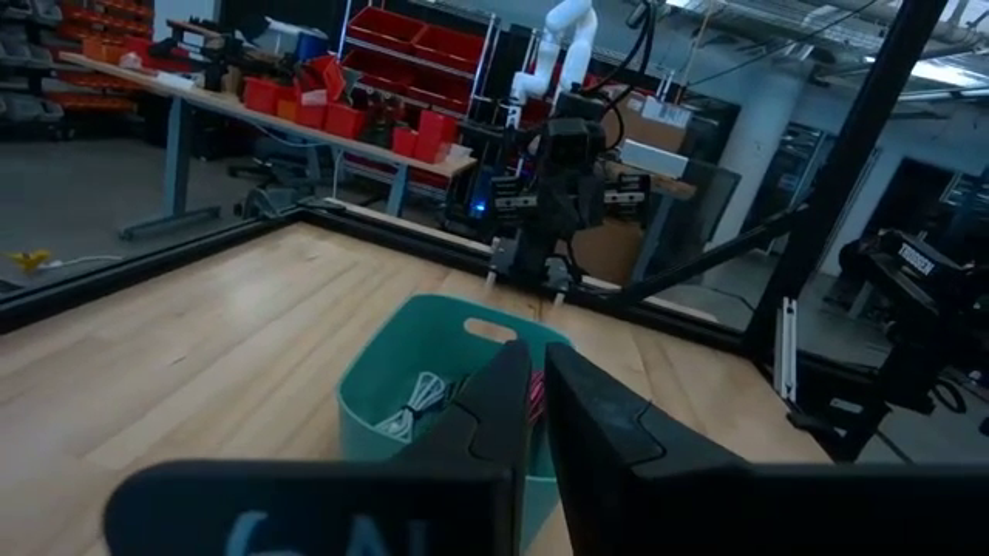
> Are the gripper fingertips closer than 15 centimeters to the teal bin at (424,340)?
no
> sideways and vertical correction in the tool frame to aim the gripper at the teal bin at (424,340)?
left: 7.5 centimeters / down: 13.9 centimeters
